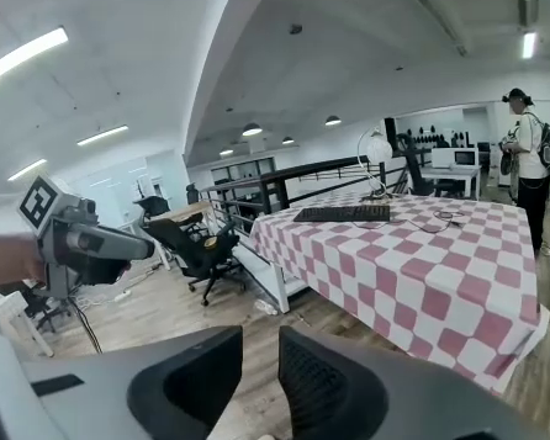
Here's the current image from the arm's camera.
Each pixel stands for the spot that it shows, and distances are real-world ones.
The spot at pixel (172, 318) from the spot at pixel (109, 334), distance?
0.85 meters
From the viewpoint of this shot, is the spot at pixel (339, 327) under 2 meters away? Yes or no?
yes
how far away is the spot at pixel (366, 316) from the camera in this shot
0.54 meters
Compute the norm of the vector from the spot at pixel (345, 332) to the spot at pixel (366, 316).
0.79 meters
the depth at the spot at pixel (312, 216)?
0.99 meters
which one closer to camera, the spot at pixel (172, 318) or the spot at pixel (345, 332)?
the spot at pixel (345, 332)
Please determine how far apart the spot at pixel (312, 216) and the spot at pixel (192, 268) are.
1.24 meters
